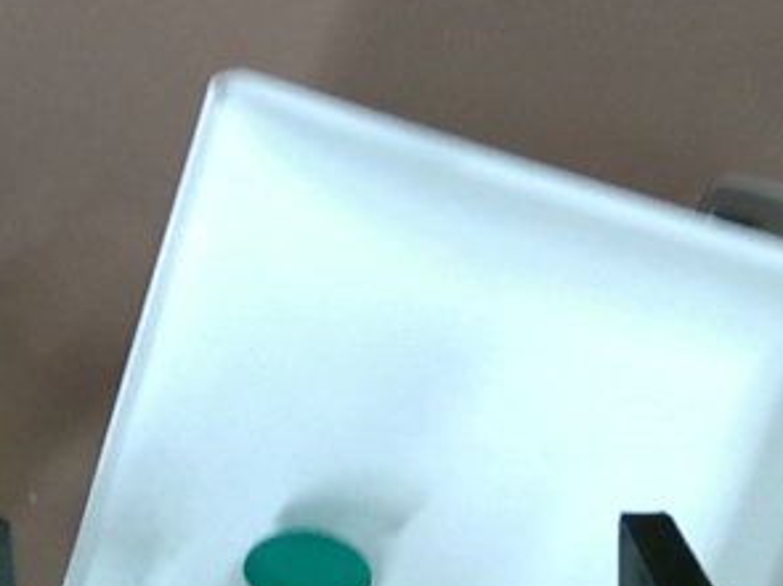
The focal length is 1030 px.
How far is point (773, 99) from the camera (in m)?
0.400
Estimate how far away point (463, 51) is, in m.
0.393
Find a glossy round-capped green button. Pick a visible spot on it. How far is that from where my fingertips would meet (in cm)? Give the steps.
Where the fingertips would meet: at (315, 534), depth ~ 16.4 cm
Glossy round-capped green button: at (309, 574), depth ~ 30.5 cm
Forward = object depth - fingertip depth = 30.5 - 16.4 = 14.1 cm
Right of the fingertips ~ -1.1 cm
Down from the fingertips ~ 6.4 cm
Distance = sqrt(forward**2 + right**2 + down**2) = sqrt(14.1**2 + (-1.1)**2 + 6.4**2) = 15.5 cm
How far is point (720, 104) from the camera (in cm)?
40.0
